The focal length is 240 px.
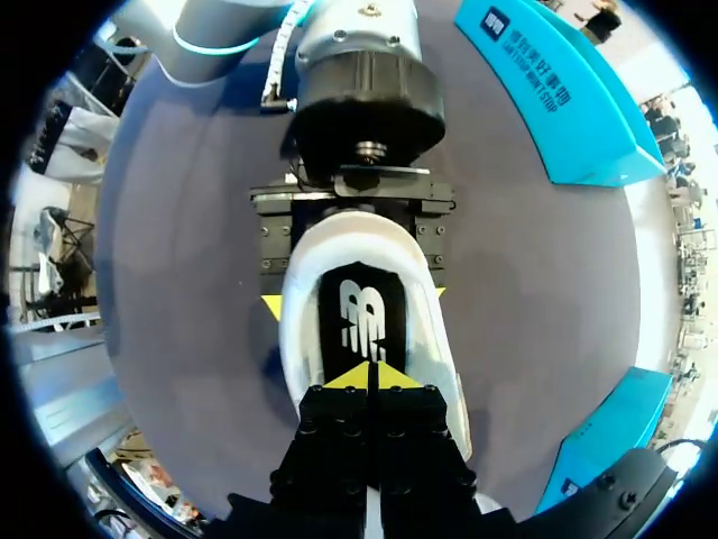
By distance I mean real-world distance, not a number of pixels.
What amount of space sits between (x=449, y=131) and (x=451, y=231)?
11.3cm

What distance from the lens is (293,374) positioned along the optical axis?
108 mm

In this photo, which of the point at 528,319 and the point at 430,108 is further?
the point at 528,319

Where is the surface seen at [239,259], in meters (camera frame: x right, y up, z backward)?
(-0.118, 0.014, -0.182)

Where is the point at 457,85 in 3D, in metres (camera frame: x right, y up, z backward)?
(0.104, 0.240, -0.213)

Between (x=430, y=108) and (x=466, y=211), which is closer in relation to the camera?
(x=430, y=108)

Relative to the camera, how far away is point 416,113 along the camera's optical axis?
70mm

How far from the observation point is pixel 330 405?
77mm

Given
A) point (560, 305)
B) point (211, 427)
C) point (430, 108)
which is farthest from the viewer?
point (560, 305)

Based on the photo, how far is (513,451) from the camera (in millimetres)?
213

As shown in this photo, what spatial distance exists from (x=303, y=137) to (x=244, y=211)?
0.428ft

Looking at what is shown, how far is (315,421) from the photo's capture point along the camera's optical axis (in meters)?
0.070

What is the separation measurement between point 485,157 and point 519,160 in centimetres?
5.6

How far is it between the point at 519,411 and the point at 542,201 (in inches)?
10.07

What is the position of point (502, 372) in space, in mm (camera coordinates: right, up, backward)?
(135, -102, -210)

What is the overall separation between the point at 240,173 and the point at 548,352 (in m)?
0.388

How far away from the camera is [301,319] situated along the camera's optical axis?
10.5 cm

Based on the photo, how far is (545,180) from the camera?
22.3 cm

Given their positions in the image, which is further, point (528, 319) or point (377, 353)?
point (528, 319)

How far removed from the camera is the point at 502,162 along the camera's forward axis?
215mm

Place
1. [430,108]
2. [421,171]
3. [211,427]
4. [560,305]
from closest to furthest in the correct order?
[430,108] → [421,171] → [211,427] → [560,305]

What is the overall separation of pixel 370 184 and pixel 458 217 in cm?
10.9

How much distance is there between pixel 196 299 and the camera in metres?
0.176
